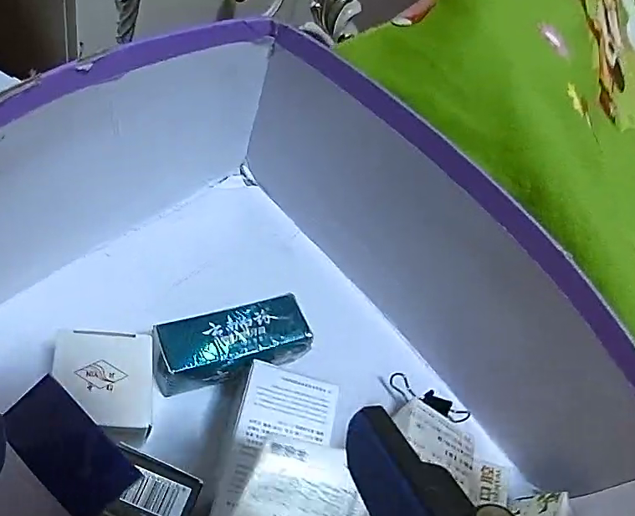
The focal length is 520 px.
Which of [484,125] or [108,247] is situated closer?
[484,125]

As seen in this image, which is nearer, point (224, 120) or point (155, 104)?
point (155, 104)

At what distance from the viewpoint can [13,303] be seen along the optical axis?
229 millimetres

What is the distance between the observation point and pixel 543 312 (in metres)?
0.221

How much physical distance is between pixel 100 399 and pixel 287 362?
10.7 cm

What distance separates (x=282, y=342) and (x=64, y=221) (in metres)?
0.121

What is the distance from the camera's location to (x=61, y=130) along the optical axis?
0.192m

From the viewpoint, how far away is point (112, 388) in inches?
7.33

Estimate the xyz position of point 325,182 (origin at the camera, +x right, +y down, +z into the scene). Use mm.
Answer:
(5, -40, 279)

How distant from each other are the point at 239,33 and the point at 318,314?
15.4 cm

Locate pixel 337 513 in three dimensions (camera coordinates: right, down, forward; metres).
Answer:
(0.011, 0.088, 0.166)

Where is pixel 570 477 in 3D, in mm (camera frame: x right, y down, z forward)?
(148, 115, 244)

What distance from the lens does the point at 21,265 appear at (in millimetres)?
220

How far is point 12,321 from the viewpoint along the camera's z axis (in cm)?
22.3

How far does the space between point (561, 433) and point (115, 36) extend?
1.254 feet

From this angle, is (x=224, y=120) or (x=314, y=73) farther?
(x=224, y=120)

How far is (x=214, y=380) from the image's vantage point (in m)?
0.235

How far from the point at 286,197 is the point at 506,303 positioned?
0.144m

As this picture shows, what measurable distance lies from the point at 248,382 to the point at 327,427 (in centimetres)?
4.0

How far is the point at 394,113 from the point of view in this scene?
226 mm

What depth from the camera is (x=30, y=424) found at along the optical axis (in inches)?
5.83
